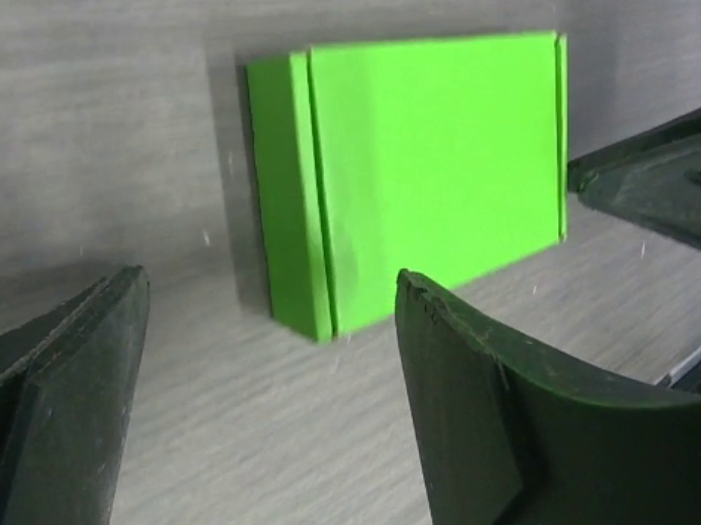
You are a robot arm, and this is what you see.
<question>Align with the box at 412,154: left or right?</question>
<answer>right</answer>
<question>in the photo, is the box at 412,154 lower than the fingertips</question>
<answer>no</answer>
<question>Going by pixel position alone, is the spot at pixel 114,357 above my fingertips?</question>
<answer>no</answer>
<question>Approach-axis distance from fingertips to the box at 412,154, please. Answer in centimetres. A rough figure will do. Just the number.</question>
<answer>4</answer>
